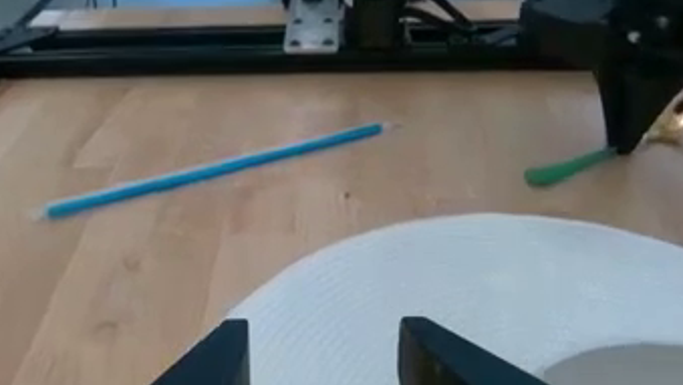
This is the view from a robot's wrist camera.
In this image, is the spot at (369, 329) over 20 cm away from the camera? Yep
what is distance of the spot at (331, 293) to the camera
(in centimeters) About 37.4 cm
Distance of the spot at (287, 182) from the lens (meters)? About 0.466 m
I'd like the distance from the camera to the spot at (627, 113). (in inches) About 17.7 in
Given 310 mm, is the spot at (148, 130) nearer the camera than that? Nope
